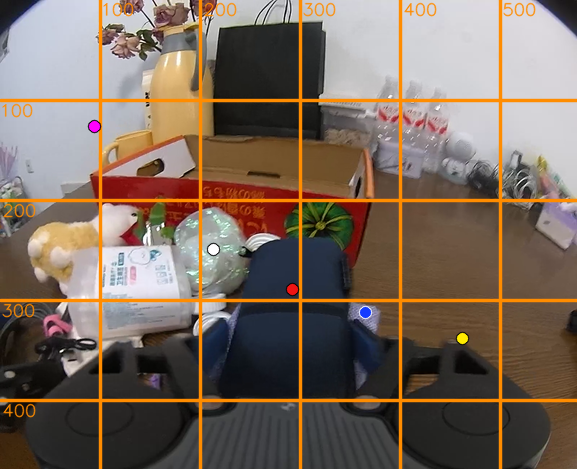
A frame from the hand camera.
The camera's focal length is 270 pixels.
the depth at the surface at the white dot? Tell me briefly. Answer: It's 7.0 inches away.
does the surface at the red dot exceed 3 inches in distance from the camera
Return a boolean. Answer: True
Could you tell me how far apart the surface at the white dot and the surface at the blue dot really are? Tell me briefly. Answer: Roughly 4.5 inches.
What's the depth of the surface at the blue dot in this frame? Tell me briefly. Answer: About 7.2 inches from the camera.
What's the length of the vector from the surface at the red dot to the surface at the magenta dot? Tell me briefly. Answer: Estimated: 43.2 inches.
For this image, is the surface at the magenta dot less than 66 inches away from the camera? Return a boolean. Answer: True
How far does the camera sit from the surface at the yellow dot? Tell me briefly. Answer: I'd estimate 7.1 inches.
